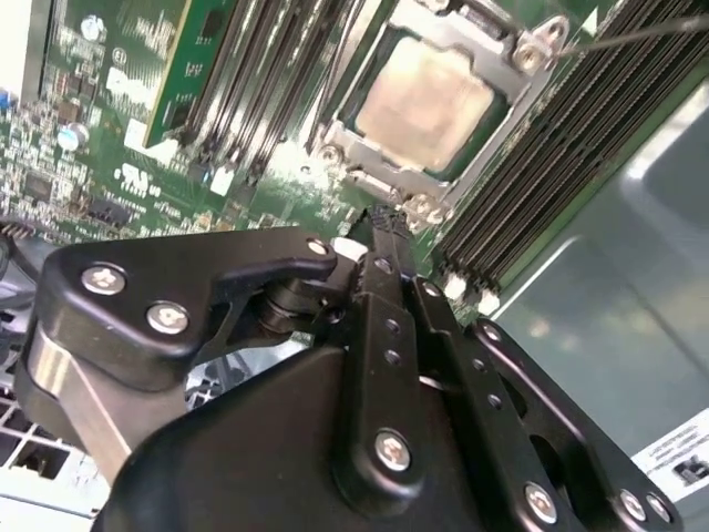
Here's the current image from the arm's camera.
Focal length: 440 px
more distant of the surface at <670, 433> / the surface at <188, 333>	the surface at <670, 433>
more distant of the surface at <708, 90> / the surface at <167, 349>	the surface at <708, 90>
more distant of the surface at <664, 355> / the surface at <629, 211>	the surface at <629, 211>
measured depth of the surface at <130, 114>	0.178 m
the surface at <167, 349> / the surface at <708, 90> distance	0.213 m
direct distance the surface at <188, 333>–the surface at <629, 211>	0.182 m
